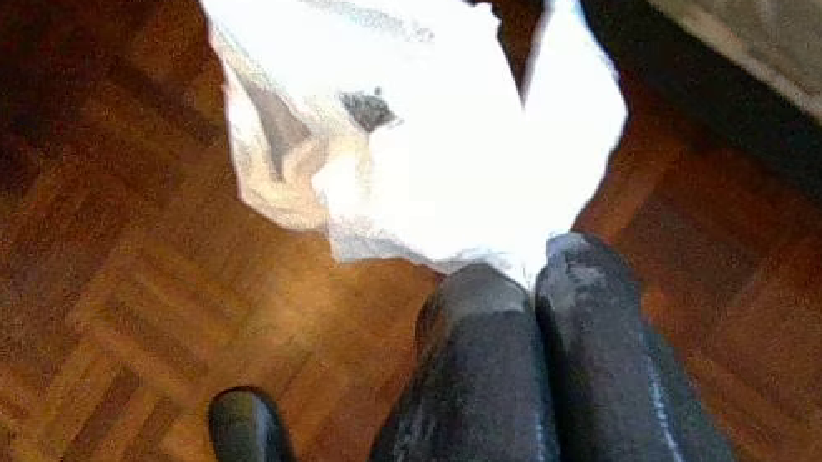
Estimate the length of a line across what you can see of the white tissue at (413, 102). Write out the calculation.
Real size ≈ 6.7 cm
Opposite edges: (225, 76), (620, 132)
Size in pixels = √((620 − 225)² + (132 − 76)²) = 399 px
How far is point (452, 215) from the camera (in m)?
0.091
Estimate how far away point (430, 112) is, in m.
0.098
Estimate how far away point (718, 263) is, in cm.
66.8
